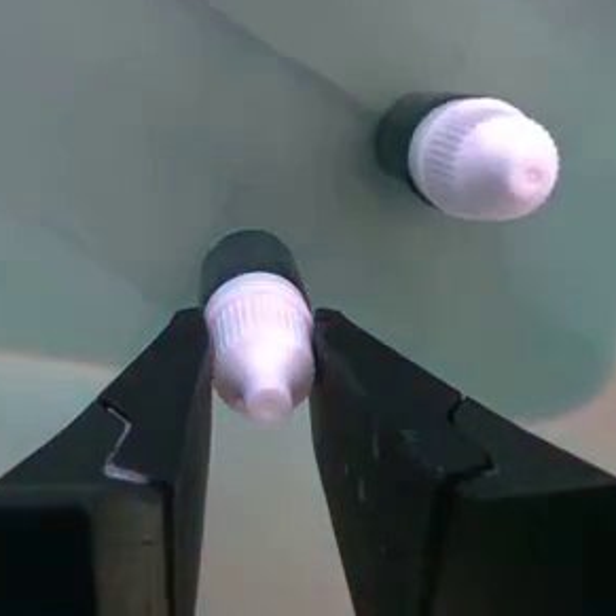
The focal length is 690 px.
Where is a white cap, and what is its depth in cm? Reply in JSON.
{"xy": [485, 151], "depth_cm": 9.4}
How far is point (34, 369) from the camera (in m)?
0.15
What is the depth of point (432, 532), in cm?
6.5
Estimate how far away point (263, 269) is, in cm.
12.1
